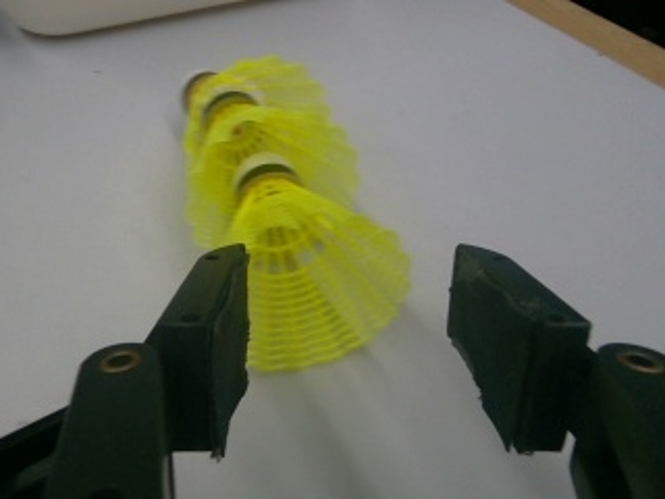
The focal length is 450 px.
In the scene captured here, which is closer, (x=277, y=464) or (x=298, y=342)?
(x=277, y=464)

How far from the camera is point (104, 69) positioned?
0.252 metres

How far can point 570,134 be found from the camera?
253 millimetres

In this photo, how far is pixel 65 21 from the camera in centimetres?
25.7

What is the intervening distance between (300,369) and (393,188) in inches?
3.91

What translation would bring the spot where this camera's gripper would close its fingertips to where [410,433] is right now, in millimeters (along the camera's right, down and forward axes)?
(21, 52, 33)

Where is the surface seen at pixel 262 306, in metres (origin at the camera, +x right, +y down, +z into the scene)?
(-0.026, 0.021, 0.165)

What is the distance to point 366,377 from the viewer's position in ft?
0.511

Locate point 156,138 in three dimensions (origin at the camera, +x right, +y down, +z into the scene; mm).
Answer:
(-87, -55, 220)

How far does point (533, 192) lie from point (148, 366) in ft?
0.668

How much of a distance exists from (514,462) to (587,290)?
8.2 centimetres

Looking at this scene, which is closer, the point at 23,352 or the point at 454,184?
the point at 23,352

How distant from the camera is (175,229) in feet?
0.612

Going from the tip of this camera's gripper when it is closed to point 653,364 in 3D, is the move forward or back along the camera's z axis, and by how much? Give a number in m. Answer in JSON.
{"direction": "back", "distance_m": 0.045}

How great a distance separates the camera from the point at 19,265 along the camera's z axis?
0.552 ft

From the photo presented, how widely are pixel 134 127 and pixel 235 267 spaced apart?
16.8 cm

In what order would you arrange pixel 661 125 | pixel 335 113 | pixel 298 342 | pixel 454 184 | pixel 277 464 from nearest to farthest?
pixel 277 464 < pixel 298 342 < pixel 454 184 < pixel 335 113 < pixel 661 125

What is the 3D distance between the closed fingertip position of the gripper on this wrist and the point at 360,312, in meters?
0.060

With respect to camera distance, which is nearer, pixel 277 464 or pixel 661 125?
pixel 277 464

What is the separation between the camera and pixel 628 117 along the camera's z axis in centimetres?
26.7

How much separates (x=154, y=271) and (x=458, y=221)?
0.429 ft

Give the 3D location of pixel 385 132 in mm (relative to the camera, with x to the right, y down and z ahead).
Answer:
(28, -62, 238)

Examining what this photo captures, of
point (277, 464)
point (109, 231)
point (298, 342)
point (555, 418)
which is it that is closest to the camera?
point (555, 418)

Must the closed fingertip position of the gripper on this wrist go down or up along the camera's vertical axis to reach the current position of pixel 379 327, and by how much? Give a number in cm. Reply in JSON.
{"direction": "down", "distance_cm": 2.2}

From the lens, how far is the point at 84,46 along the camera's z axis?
10.39 inches

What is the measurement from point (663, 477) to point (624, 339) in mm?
146

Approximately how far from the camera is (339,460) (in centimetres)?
13.8
